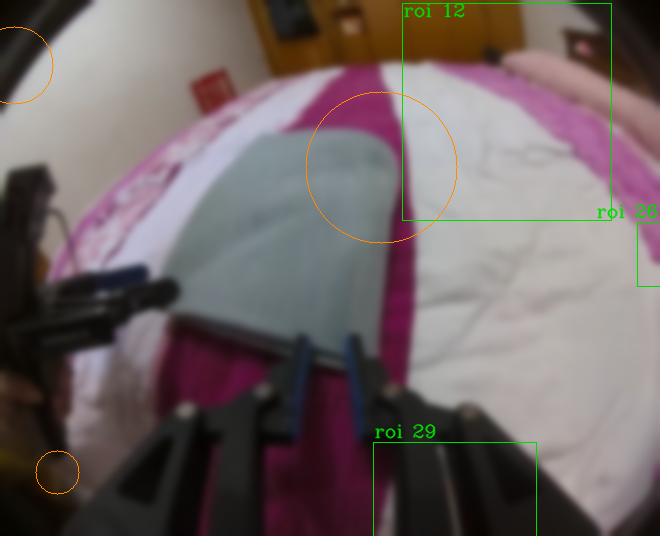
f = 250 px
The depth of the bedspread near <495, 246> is 147 mm.
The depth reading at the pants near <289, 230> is 152 mm.
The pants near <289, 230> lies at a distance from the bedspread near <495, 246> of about 139 mm.
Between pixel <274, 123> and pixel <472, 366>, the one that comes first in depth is pixel <472, 366>.
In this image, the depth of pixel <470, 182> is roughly 195 mm.
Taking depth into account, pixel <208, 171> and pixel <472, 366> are 406 mm apart.
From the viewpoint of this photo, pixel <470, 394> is 101 mm away.
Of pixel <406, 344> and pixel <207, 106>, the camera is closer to pixel <406, 344>.
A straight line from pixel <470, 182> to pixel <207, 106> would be 2476 mm long.
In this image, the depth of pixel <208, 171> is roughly 338 mm.
